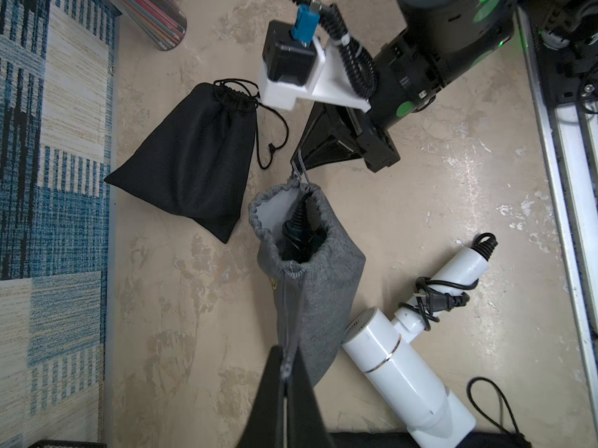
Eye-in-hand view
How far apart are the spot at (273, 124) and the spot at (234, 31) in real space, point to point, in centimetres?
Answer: 20 cm
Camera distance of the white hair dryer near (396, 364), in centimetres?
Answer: 30 cm
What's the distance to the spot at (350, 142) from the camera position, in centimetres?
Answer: 25 cm
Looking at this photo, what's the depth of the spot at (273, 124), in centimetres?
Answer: 42 cm
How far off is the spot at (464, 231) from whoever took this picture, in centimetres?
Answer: 35 cm
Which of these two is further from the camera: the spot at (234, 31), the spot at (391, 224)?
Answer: the spot at (234, 31)
